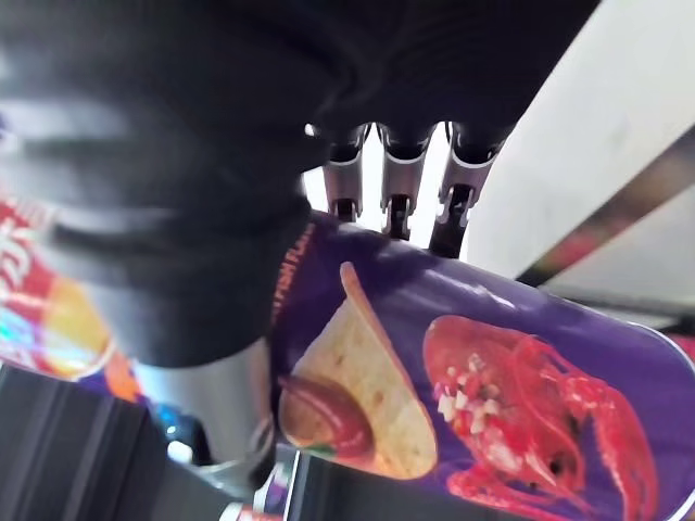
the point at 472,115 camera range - 7.3 centimeters
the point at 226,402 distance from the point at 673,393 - 12.5 centimeters
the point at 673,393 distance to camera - 9.4 centimeters
